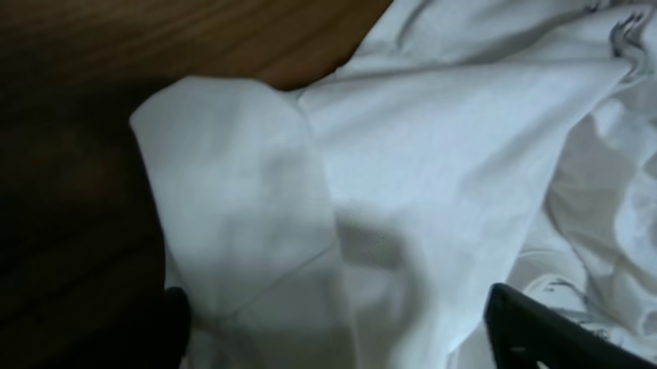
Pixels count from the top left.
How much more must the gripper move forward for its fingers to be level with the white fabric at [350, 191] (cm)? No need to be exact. 4 centimeters
